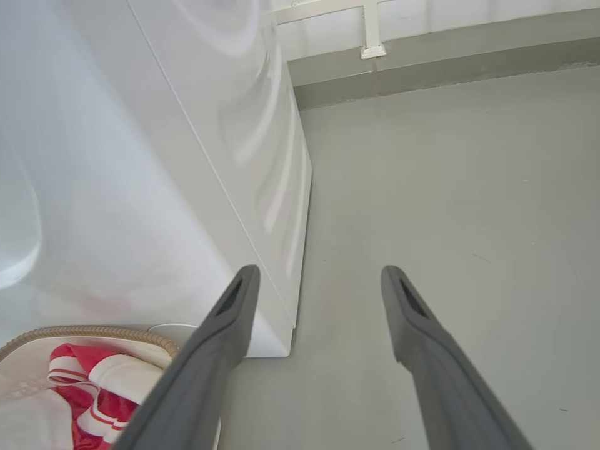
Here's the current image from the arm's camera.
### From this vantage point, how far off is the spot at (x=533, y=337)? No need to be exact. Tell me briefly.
About 36 centimetres from the camera.

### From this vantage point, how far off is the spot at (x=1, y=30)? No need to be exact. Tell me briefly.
About 13 centimetres from the camera.

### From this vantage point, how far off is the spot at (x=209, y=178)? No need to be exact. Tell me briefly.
About 24 centimetres from the camera.

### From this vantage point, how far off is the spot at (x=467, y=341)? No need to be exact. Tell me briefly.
About 38 centimetres from the camera.

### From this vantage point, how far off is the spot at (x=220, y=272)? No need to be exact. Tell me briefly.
About 26 centimetres from the camera.

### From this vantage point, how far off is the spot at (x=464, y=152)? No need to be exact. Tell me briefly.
About 63 centimetres from the camera.

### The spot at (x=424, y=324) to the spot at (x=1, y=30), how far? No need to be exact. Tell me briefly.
Straight line: 21 centimetres.

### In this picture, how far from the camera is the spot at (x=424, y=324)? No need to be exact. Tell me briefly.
The spot at (x=424, y=324) sits about 8 centimetres away.

